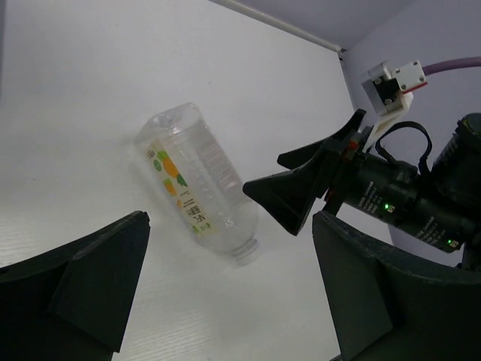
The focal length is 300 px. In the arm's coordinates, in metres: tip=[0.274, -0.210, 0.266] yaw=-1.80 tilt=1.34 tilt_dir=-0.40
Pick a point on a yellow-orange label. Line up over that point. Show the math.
Yellow-orange label: pixel (173, 180)
Going straight down, the gripper lands at: (114, 268)
Error right in the picture ≈ 0.045 m
Error up in the picture ≈ 0.104 m
Picture right, in the arm's axes = (cos(yaw), sin(yaw)) = (cos(-1.80), sin(-1.80)) = (-0.227, -0.974)
Picture up, in the arm's axes = (-sin(yaw), cos(yaw)) = (0.974, -0.227)
Move = error right × picture right + error up × picture up = 0.045 × (-0.227, -0.974) + 0.104 × (0.974, -0.227) = (0.091, -0.067) m
New position = tip + move = (0.274, -0.210) + (0.091, -0.067) = (0.365, -0.277) m
Length of the move = √(0.091² + (-0.067)²) = 0.113 m
Already lined up (within 0.02 m)? 0.113 ≥ 0.02, so no
